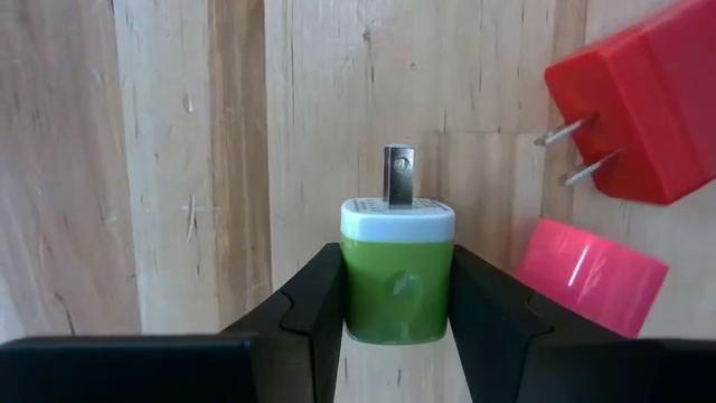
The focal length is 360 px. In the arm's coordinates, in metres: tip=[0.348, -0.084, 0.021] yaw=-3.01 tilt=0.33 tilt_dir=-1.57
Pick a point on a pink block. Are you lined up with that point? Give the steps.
Pink block: pixel (587, 274)
Spot straight below the gripper: (393, 267)
Offset right in the picture ~ 0.047 m
Offset up in the picture ~ 0.001 m
Picture right, in the arm's axes = (cos(yaw), sin(yaw)) = (cos(-3.01), sin(-3.01)) = (-0.991, -0.131)
Picture up, in the arm's axes = (-sin(yaw), cos(yaw)) = (0.131, -0.991)
Move = offset right * picture right + offset up * picture up = 0.047 * (-0.991, -0.131) + 0.001 * (0.131, -0.991) = (-0.046, -0.007) m
Goal = tip + move = (0.348, -0.084) + (-0.046, -0.007) = (0.302, -0.091) m
Distance to move = sqrt((-0.046)**2 + (-0.007)**2) = 0.047 m
Lined up (within 0.02 m)? 0.047 >= 0.02, so no
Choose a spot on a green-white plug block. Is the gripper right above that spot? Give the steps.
Green-white plug block: pixel (397, 268)
Spot straight below the gripper: (393, 267)
Offset right in the picture ~ -0.002 m
Offset up in the picture ~ 0.004 m
Picture right, in the arm's axes = (cos(yaw), sin(yaw)) = (cos(-3.01), sin(-3.01)) = (-0.991, -0.131)
Picture up, in the arm's axes = (-sin(yaw), cos(yaw)) = (0.131, -0.991)
Move = offset right * picture right + offset up * picture up = -0.002 * (-0.991, -0.131) + 0.004 * (0.131, -0.991) = (0.003, -0.004) m
Goal = tip + move = (0.348, -0.084) + (0.003, -0.004) = (0.351, -0.088) m
Distance to move = sqrt(0.003**2 + (-0.004)**2) = 0.005 m
Lined up (within 0.02 m)? 0.005 < 0.02, so yes
